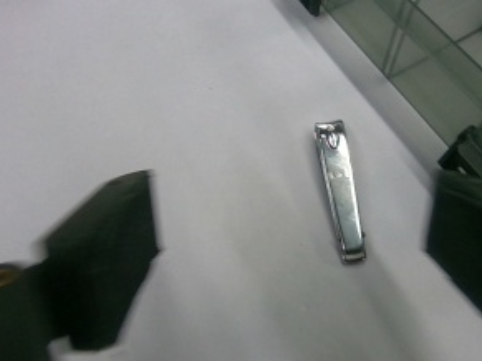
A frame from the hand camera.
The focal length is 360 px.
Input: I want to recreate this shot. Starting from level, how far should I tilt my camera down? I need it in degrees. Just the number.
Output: 65
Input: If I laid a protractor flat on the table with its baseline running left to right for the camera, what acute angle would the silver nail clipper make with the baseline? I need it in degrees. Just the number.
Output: 83
